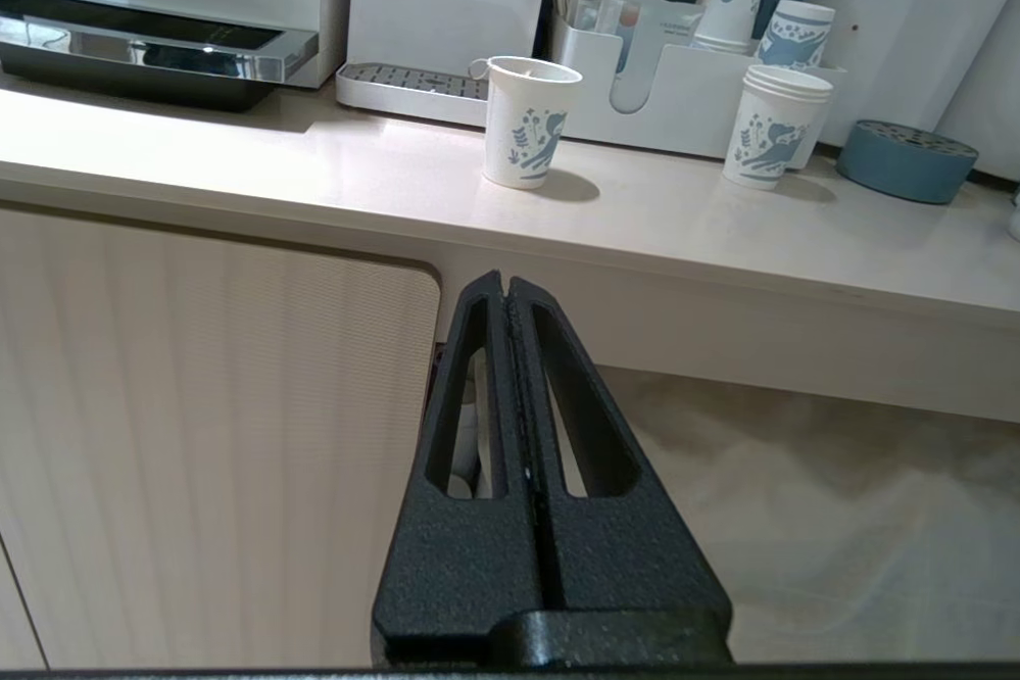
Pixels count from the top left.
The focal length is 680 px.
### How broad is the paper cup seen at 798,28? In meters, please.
I'd put it at 0.055 m.

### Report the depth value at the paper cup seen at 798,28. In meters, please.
It's about 0.647 m away.

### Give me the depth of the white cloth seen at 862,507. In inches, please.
Depth: 30.0 in.

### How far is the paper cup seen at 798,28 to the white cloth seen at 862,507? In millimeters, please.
Somewhere around 524 mm.

